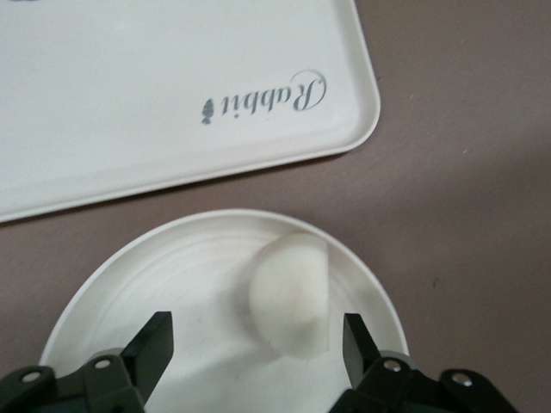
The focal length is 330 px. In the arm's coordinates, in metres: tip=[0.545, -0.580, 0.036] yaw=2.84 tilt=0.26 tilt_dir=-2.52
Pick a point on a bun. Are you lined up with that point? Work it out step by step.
Bun: at (293, 293)
Where the gripper would land: (253, 326)
Gap right in the picture ~ 0.020 m
Gap up in the picture ~ 0.019 m
Picture right, in the arm's axes = (cos(yaw), sin(yaw)) = (cos(2.84), sin(2.84)) = (-0.955, 0.297)
Picture up, in the arm's axes = (-sin(yaw), cos(yaw)) = (-0.297, -0.955)
Move = gap right * picture right + gap up * picture up = 0.020 * (-0.955, 0.297) + 0.019 * (-0.297, -0.955) = (-0.025, -0.012) m
New position = tip + move = (0.545, -0.580) + (-0.025, -0.012) = (0.520, -0.592) m
Distance to move = sqrt((-0.025)**2 + (-0.012)**2) = 0.028 m
Lined up (within 0.02 m)? 0.028 >= 0.02, so no
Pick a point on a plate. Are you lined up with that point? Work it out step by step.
Plate: at (173, 285)
Where the gripper would land: (253, 326)
Gap right in the picture ~ -0.045 m
Gap up in the picture ~ 0.023 m
Picture right, in the arm's axes = (cos(yaw), sin(yaw)) = (cos(2.84), sin(2.84)) = (-0.955, 0.297)
Picture up, in the arm's axes = (-sin(yaw), cos(yaw)) = (-0.297, -0.955)
Move = gap right * picture right + gap up * picture up = -0.045 * (-0.955, 0.297) + 0.023 * (-0.297, -0.955) = (0.036, -0.035) m
New position = tip + move = (0.545, -0.580) + (0.036, -0.035) = (0.581, -0.615) m
Distance to move = sqrt(0.036**2 + (-0.035)**2) = 0.050 m
Lined up (within 0.02 m)? 0.050 >= 0.02, so no
